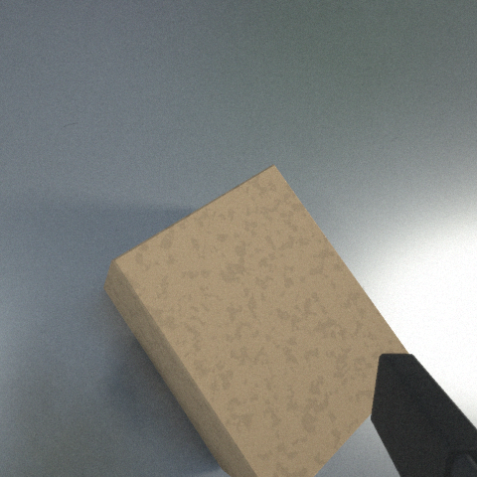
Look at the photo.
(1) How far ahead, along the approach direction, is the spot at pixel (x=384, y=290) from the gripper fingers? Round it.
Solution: Still 5 in.
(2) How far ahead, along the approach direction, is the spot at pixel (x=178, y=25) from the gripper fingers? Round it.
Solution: Still 7 in.
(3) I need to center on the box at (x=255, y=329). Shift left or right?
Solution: It's right for the box at (x=255, y=329).
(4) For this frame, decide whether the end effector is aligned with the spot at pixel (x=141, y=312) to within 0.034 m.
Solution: yes
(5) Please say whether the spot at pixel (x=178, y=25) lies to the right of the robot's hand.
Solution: no
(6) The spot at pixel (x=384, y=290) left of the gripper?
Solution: no
